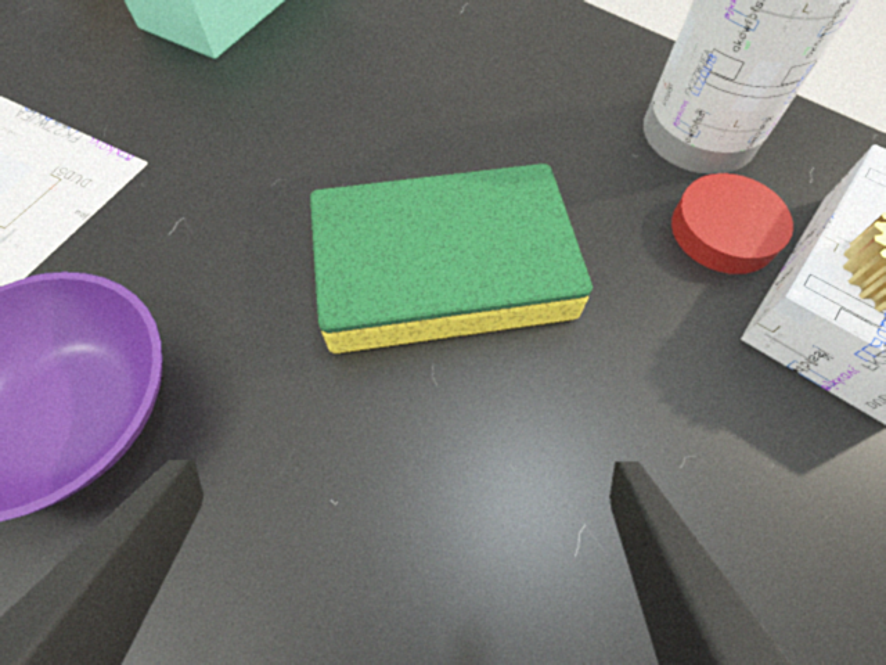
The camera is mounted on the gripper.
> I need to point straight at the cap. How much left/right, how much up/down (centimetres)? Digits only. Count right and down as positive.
[+13.8, -0.2]
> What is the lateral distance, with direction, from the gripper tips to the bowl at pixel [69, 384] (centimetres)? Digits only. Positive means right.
-14.8
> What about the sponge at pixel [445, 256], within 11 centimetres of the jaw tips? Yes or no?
No.
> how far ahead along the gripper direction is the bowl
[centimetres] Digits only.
10.9
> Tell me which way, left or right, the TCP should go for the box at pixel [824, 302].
right
